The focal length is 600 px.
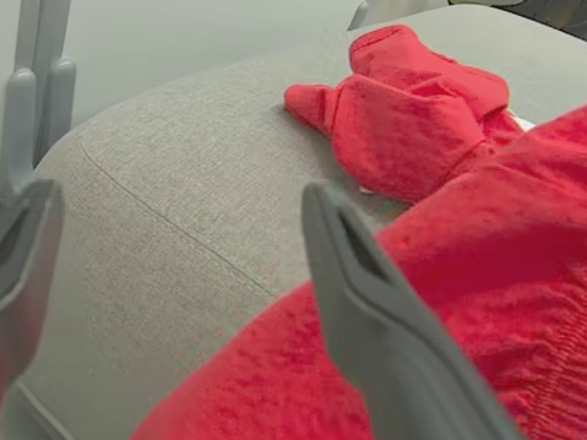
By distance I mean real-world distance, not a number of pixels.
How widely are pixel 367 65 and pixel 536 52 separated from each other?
52.1 centimetres

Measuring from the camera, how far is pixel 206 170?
405 millimetres

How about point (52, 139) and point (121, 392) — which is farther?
point (52, 139)

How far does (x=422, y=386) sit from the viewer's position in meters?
0.07

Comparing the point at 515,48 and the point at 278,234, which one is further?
the point at 515,48

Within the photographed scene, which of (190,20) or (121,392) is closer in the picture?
(121,392)

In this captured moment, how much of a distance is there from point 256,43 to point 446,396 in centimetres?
109.3

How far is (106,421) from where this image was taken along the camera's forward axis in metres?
0.41

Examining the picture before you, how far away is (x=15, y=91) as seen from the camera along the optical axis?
639 millimetres

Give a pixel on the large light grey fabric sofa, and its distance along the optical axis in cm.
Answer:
(188, 166), 40.6 cm

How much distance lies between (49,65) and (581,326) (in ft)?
2.17

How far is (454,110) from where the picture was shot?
1.221 feet

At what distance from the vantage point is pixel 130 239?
38.0cm

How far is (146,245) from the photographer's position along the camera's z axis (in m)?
0.38

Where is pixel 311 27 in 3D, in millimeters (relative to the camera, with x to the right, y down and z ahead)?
(42, -410, 1275)

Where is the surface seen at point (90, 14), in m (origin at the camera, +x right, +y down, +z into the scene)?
(-0.246, -0.256, 0.692)

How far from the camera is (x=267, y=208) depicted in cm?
39.3
